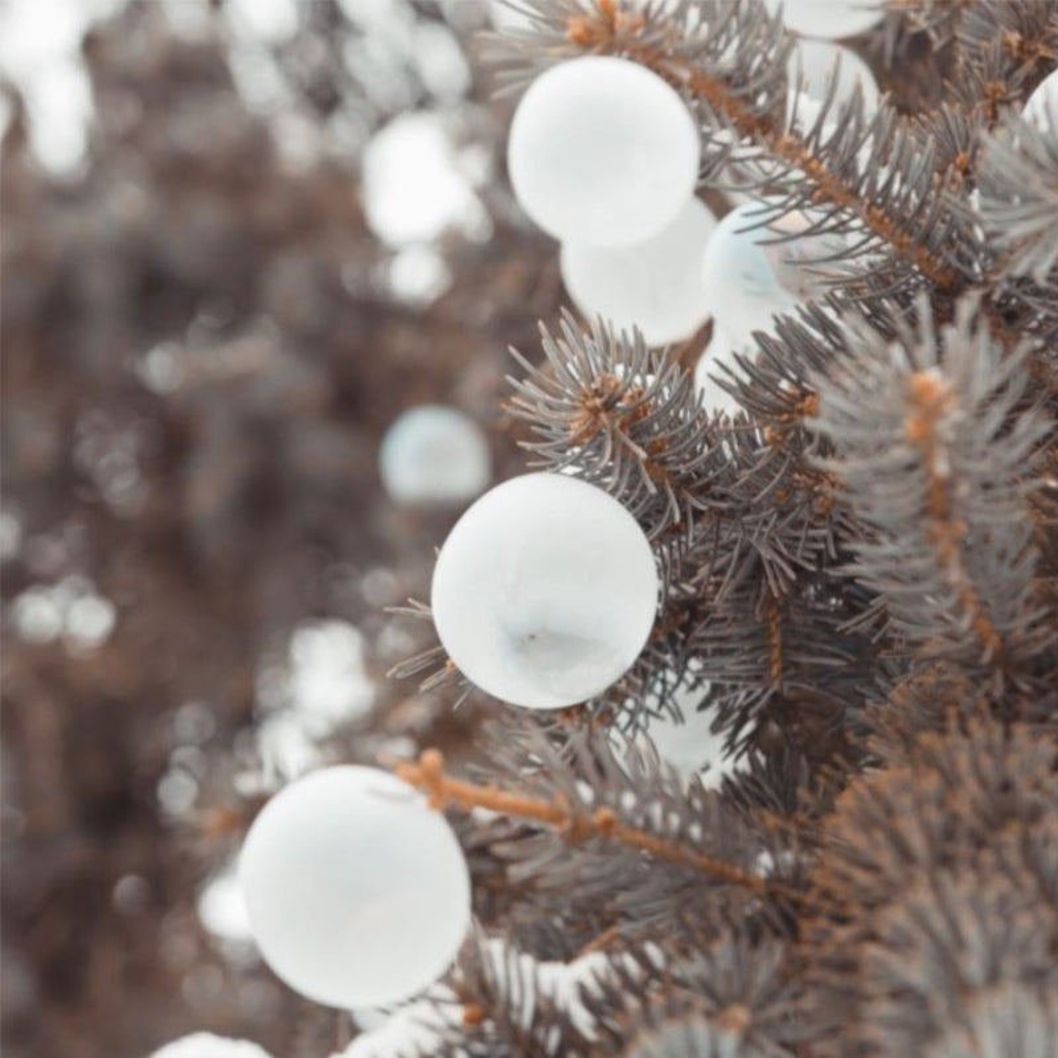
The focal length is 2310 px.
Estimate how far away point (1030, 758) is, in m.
0.569
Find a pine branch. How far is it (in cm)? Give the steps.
Position in the image: (565, 819)
Opposite edges: (398, 769), (766, 882)
Apparent span = √((766 - 398)² + (882 - 769)²) = 385 px
Actual span ≈ 10.0 cm
Depth = focal length · actual span / apparent span = 2310 · 10.0 / 385 = 60.0 cm
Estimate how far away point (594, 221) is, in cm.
76.0
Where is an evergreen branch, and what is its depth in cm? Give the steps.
Position in the image: (939, 484)
Opposite edges: (902, 325), (984, 664)
Apparent span = √((984 - 902)² + (664 - 325)²) = 349 px
Actual span ≈ 8.8 cm
Depth = focal length · actual span / apparent span = 2310 · 8.8 / 349 = 58.2 cm
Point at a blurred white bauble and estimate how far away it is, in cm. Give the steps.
Position in the image: (353, 888)
Opposite edges: (303, 779), (406, 996)
Apparent span = √((406 - 303)² + (996 - 779)²) = 240 px
Actual span ≈ 6.3 cm
Depth = focal length · actual span / apparent span = 2310 · 6.3 / 240 = 60.6 cm
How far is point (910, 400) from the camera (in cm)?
56.2
